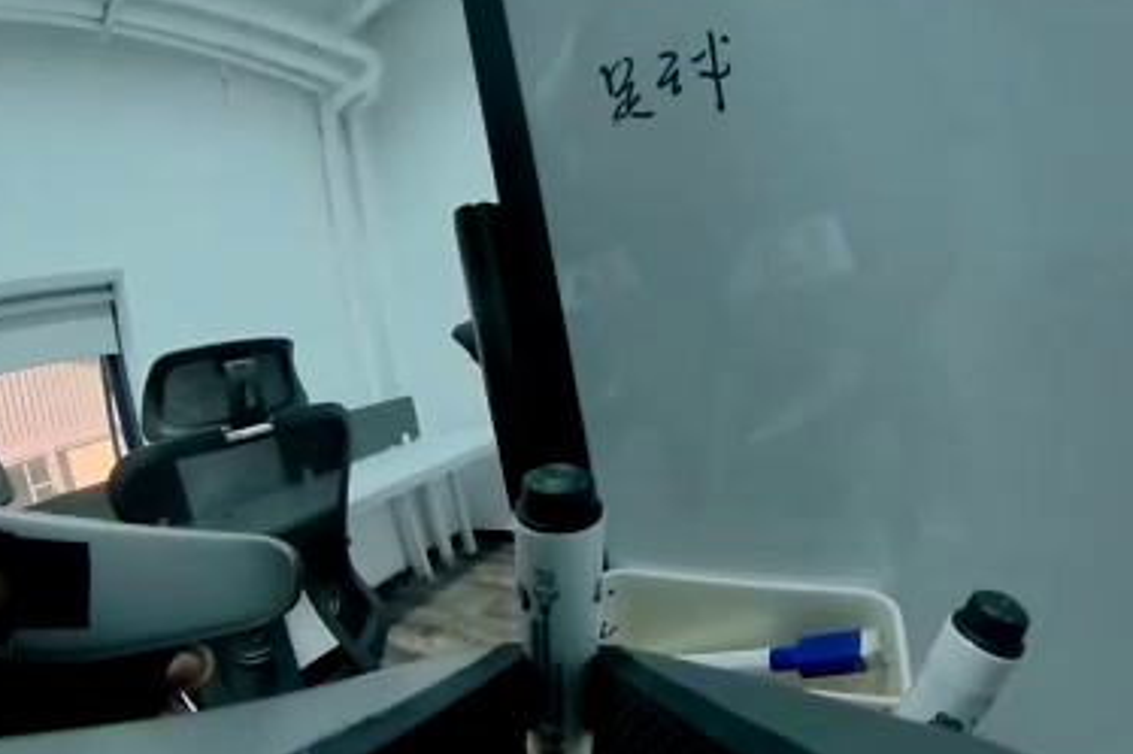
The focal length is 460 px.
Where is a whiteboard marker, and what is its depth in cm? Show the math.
Pixel: (561, 637)
Endpoints: (525, 645), (601, 641)
Apparent size = sqrt((601 - 525)^2 + (645 - 641)^2) = 76 px
Physical size: about 1.6 cm
Depth = focal length * physical size / apparent size = 460 * 1.6 / 76 = 9.7 cm
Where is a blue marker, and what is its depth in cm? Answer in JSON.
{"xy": [819, 658], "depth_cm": 13.7}
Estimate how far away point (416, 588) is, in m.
2.46
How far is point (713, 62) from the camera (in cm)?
12.5
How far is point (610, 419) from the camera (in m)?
0.18
